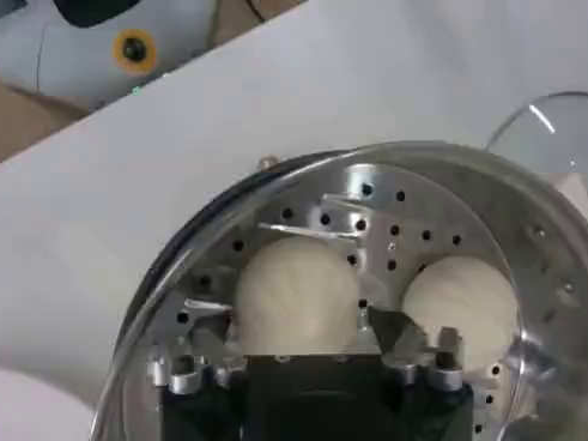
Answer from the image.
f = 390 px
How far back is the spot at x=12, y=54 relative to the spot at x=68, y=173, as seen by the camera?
15.7 inches
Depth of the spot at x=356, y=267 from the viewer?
9.9 inches
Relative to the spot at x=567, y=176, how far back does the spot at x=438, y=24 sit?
7.2 inches
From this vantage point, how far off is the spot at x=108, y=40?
30.7 inches
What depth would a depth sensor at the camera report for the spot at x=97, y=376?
13.8 inches
